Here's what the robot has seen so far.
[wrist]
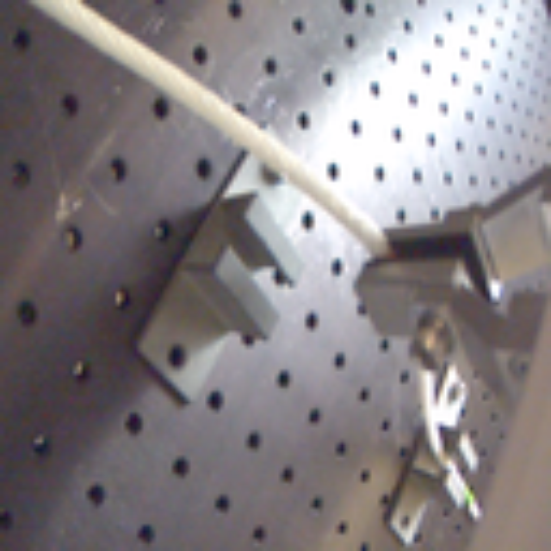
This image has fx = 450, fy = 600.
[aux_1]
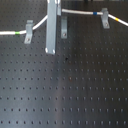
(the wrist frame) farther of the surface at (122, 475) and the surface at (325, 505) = the surface at (325, 505)
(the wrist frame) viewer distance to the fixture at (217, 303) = 16.2 centimetres
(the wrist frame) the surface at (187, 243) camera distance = 16.6 centimetres
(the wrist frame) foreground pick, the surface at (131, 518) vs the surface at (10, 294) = the surface at (10, 294)
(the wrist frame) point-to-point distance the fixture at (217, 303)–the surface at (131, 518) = 6.9 centimetres
